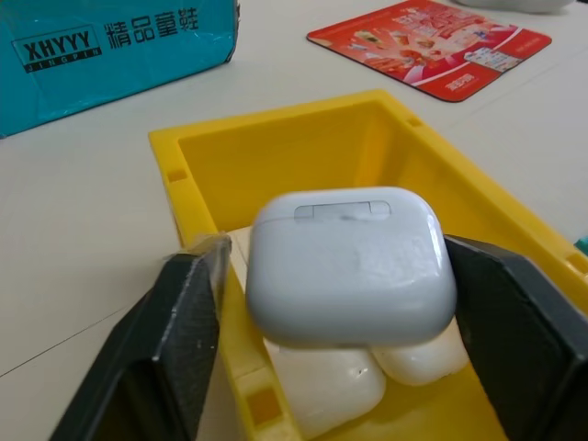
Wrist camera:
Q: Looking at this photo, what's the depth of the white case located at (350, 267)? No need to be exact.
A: Its depth is about 8 cm.
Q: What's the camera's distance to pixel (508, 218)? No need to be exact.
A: Its depth is about 13 cm.
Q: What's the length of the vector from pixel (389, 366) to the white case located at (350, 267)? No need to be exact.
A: Close to 8 cm.
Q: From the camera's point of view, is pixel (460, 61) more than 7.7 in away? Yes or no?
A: Yes
